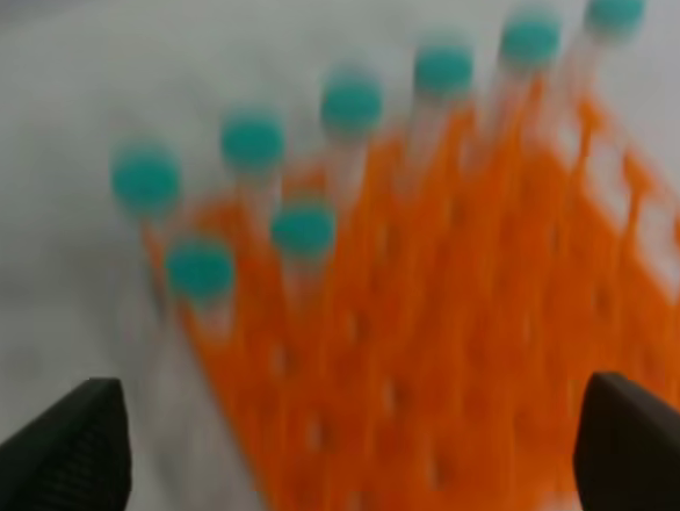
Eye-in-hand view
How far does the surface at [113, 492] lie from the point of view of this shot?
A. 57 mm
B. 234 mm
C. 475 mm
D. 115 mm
D
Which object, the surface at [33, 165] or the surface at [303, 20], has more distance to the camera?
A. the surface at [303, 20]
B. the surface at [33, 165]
A
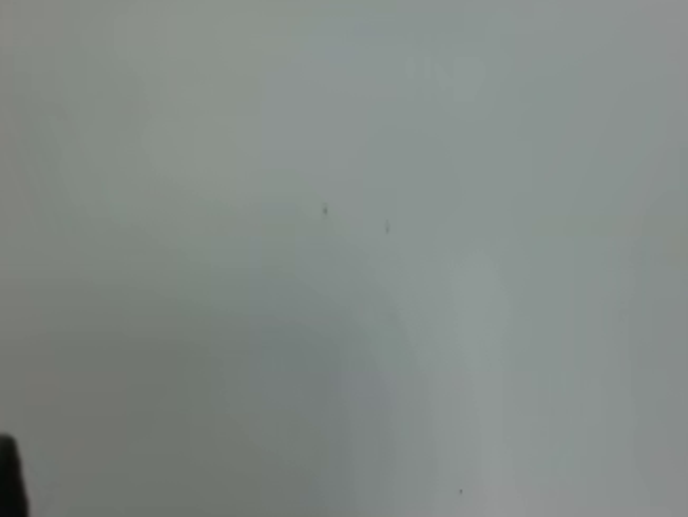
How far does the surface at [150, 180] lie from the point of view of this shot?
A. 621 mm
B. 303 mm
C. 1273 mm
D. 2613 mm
B
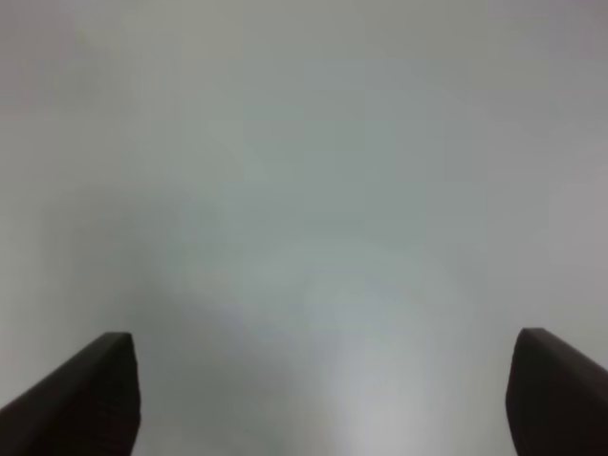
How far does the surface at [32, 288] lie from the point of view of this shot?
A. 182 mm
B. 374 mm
A
